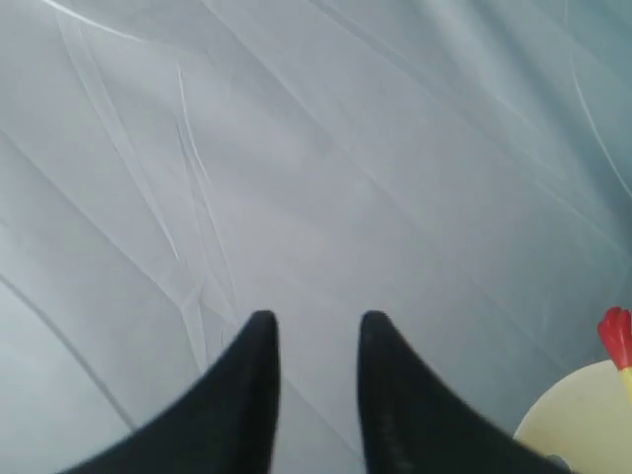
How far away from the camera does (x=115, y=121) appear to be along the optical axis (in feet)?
1.723

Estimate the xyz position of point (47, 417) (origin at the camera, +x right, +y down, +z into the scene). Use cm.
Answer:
(-21.0, 15.9, 38.6)

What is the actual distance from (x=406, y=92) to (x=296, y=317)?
36.9 cm

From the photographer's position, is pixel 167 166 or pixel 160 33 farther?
pixel 160 33

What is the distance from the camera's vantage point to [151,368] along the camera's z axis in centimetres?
42.6

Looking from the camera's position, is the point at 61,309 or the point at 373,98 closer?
the point at 61,309

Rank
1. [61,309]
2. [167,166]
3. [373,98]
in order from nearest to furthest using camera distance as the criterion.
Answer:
[61,309] → [167,166] → [373,98]

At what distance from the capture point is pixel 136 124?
1.745 ft

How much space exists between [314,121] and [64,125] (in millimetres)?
281

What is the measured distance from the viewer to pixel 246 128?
57.6 centimetres

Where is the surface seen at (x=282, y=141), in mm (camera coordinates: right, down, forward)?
(-39, -88, 587)

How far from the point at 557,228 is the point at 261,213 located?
42.2cm

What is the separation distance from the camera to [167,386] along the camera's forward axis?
423 millimetres

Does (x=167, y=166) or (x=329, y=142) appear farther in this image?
(x=329, y=142)

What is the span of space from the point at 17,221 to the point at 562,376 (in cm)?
61.4

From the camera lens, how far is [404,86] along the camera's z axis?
0.693 metres

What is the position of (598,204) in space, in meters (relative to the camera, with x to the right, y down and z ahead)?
(0.420, -0.014, 0.726)

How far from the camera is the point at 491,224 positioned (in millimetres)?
645

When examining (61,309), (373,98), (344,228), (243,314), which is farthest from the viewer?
(373,98)

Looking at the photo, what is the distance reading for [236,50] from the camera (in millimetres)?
615

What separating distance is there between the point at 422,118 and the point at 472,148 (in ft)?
0.277

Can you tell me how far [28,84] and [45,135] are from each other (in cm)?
6.3

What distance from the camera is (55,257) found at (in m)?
0.445
